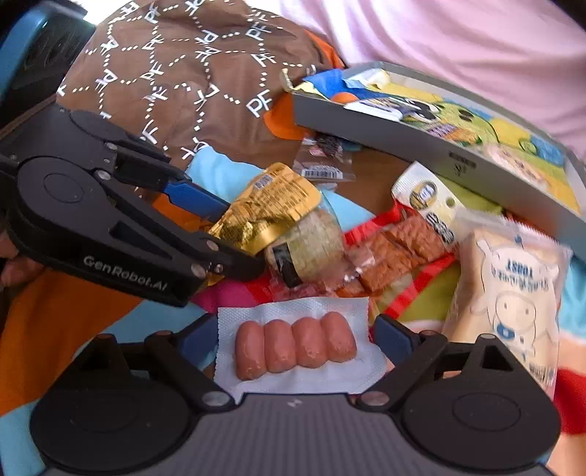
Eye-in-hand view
Find the real distance, not the image one, between point (327,141) and the gold packet near (271,209).
about 11.9 cm
Would point (134,69) be farther from the viewpoint than point (398,113)? True or false?
true
depth of point (327,141)
about 24.2 cm
please estimate depth for point (246,209)
about 17.1 cm
Determine whether point (342,79) or the gold packet near (271,209) is closer to the camera.
the gold packet near (271,209)
What's the camera's distance to point (316,34)?
about 35.3 cm
